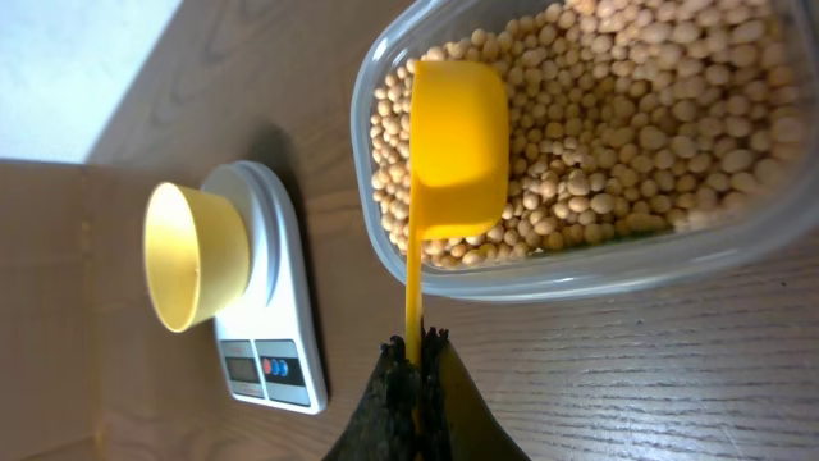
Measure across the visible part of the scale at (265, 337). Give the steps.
True size: about 21.3 cm
Opposite edges: (236, 163), (278, 407)
Apparent size = sqrt((278 - 236)^2 + (407 - 163)^2) = 248 px
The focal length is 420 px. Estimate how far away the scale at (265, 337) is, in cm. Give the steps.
Distance from the camera = focal length * true size / apparent size = 420 * 21.3 / 248 = 36.1 cm
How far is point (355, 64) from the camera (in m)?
0.299
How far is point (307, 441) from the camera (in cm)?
35.5
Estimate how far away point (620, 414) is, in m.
0.186
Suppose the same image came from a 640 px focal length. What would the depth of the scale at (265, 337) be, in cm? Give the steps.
Distance from the camera = focal length * true size / apparent size = 640 * 21.3 / 248 = 55.0 cm
